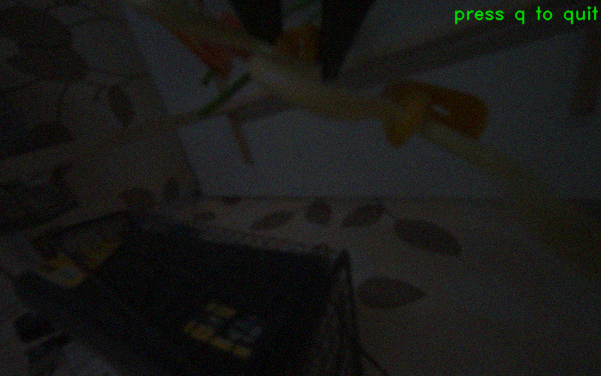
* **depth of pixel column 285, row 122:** 19.1 inches
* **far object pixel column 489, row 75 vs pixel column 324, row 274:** pixel column 489, row 75
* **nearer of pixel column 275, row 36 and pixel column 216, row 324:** pixel column 275, row 36
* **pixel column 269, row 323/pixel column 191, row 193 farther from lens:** pixel column 191, row 193
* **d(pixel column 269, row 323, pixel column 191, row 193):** 32.1 inches
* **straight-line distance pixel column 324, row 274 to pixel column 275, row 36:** 4.4 inches
